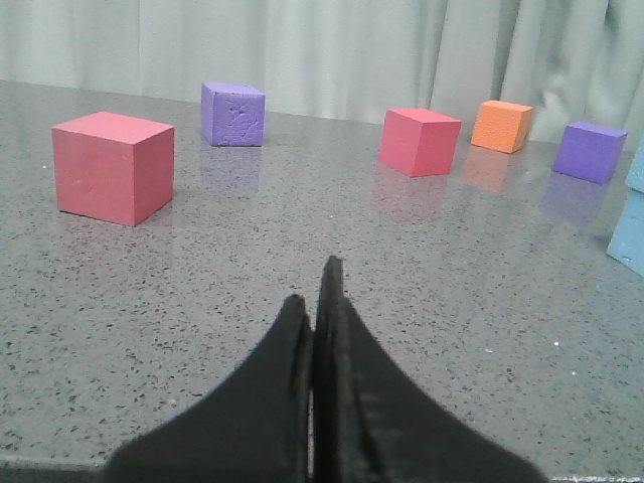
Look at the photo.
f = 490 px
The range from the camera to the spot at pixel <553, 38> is 0.76 m.
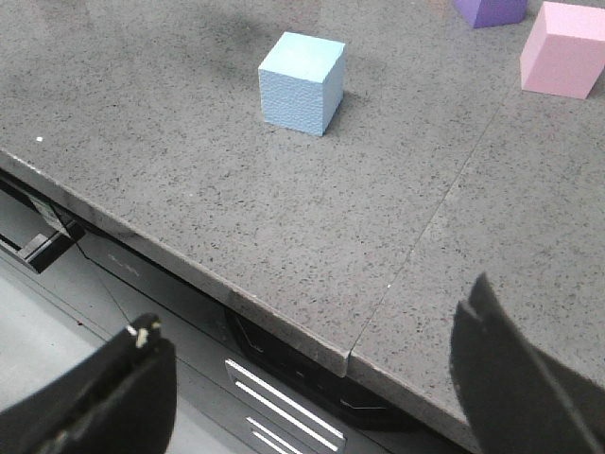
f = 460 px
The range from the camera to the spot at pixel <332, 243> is 0.36 m.
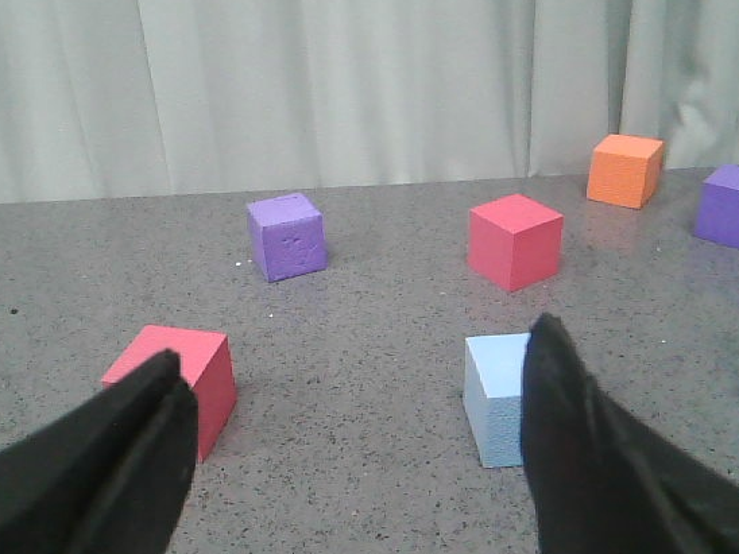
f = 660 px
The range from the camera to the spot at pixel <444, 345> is 0.53 m.
